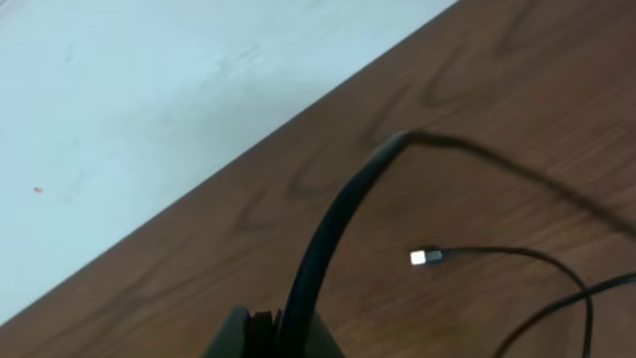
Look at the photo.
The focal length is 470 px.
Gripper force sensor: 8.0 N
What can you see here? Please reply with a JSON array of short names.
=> ["black cable", "cable connector with a silver tip", "brown wood-grain surface", "pale smooth surface", "dark gripper part"]
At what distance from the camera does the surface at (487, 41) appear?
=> about 610 mm
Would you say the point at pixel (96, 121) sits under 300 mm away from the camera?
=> no
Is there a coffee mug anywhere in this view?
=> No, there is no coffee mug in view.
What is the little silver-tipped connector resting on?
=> It is resting on the brown wood-grain surface.
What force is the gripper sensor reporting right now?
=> 8.0 N
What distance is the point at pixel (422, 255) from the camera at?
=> about 523 mm
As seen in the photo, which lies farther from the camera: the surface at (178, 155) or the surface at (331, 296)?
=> the surface at (178, 155)
